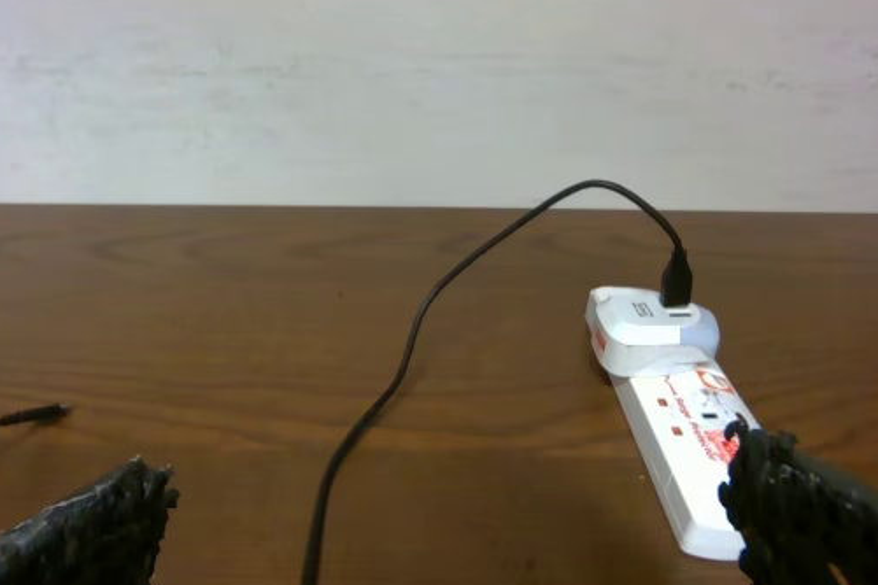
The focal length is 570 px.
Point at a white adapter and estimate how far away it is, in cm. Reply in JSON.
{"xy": [654, 345], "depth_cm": 32.5}
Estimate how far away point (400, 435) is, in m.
0.33
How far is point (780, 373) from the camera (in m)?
0.38
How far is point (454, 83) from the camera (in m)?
0.55
